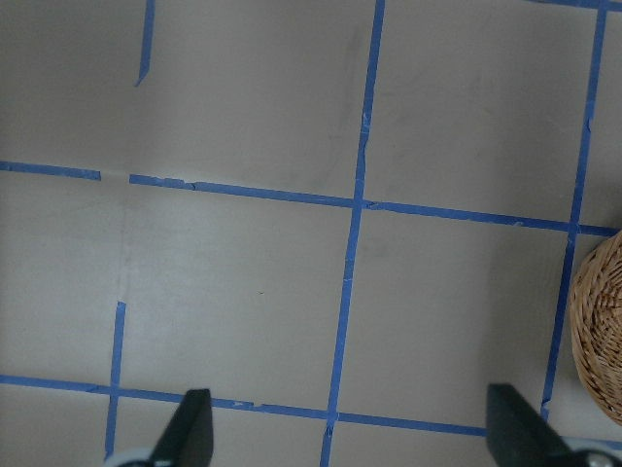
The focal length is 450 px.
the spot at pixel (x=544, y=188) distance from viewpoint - 49.1 centimetres
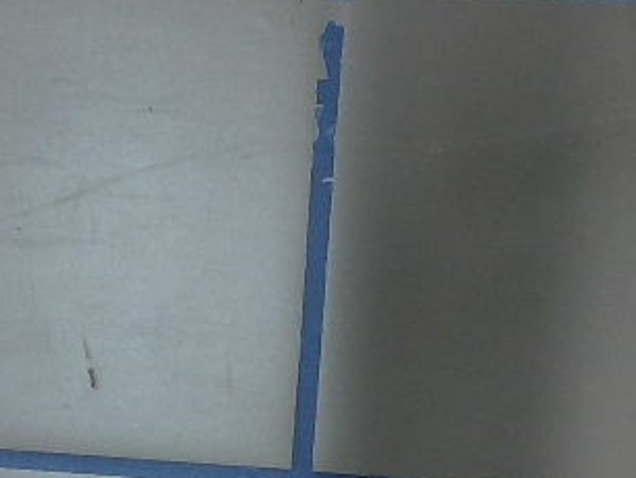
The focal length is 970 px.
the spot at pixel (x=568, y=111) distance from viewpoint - 42.6 centimetres
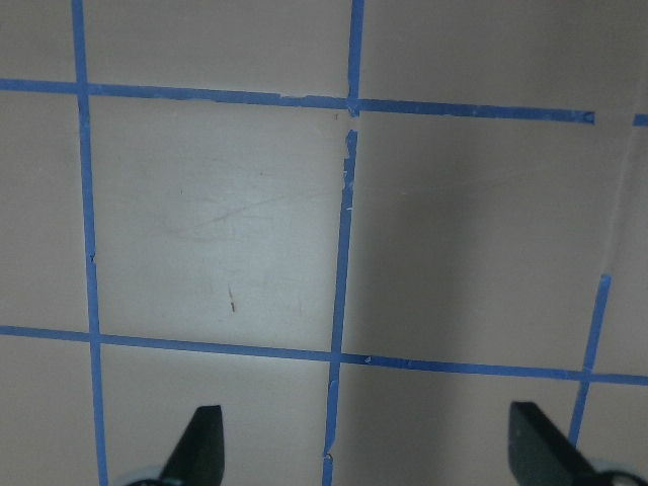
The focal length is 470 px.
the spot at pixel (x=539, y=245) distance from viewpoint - 42.4 centimetres
